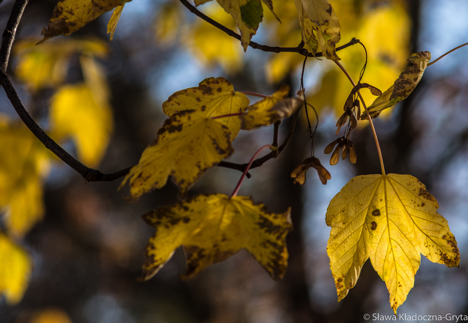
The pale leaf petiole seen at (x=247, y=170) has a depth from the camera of 29.1 centimeters.
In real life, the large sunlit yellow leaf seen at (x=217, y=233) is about 9.9 centimeters long.
